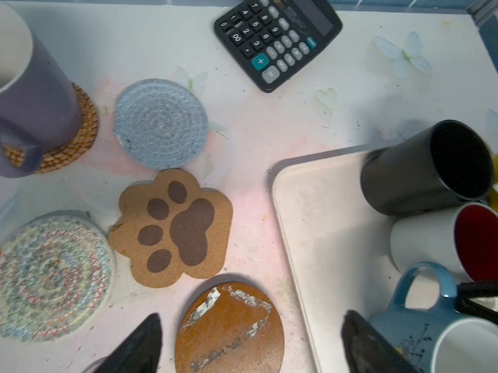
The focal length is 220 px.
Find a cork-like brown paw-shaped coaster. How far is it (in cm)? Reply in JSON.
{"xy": [175, 227], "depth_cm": 24.1}
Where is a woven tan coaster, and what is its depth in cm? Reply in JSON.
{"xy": [79, 137], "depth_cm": 23.9}
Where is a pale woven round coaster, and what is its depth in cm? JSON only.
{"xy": [48, 279], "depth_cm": 20.7}
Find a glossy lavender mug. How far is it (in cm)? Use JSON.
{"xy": [6, 89], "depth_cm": 15.4}
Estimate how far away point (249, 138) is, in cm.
28.8
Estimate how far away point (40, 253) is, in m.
0.21
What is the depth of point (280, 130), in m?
0.30
